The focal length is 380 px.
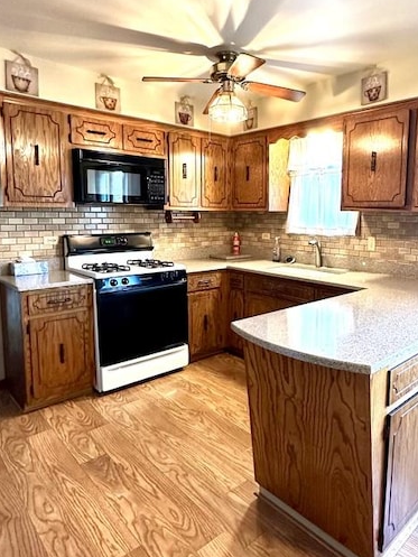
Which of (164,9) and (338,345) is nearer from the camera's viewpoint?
(338,345)

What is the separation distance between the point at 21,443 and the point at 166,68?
288 centimetres

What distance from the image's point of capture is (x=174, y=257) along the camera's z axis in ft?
13.8

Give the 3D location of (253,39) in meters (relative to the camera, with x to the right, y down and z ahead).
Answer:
(0.31, -1.58, 2.42)

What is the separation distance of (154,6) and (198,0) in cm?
26

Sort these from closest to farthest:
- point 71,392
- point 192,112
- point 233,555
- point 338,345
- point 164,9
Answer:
point 338,345
point 233,555
point 164,9
point 71,392
point 192,112

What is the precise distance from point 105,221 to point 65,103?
1.04m

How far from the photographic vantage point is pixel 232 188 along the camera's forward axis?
4180 millimetres

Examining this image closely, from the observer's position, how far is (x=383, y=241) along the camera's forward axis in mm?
3068

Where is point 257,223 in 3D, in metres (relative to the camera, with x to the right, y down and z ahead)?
(0.58, -0.64, 4.30)

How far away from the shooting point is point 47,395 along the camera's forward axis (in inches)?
120

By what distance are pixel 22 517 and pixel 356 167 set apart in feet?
9.80

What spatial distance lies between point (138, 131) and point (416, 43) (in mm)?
2335

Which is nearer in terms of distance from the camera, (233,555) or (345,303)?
(233,555)

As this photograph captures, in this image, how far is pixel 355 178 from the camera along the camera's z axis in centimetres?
289

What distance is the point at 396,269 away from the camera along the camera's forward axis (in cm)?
299

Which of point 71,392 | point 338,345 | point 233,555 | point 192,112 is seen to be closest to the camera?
point 338,345

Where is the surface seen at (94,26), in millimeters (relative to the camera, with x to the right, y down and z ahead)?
(-679, -1558, 2391)

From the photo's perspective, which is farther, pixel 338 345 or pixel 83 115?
pixel 83 115

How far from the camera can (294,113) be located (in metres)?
3.42

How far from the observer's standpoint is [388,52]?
2489mm

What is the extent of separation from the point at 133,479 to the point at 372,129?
283 cm

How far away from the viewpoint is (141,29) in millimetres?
2376
